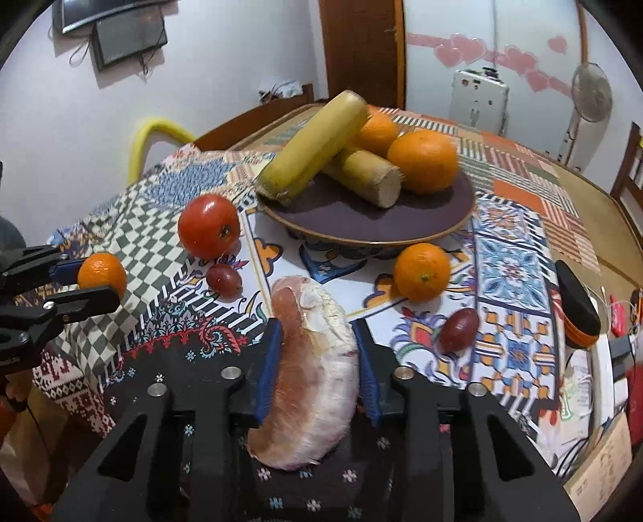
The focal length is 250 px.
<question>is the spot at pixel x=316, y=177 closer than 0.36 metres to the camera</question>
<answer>yes</answer>
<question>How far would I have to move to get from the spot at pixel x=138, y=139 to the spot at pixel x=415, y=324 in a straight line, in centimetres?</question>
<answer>~143.3 centimetres</answer>
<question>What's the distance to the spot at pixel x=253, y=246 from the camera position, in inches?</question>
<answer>~7.4 inches</answer>
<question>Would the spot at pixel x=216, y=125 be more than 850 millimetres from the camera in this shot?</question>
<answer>yes</answer>
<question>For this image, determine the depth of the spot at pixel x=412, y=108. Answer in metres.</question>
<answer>~1.597 metres</answer>
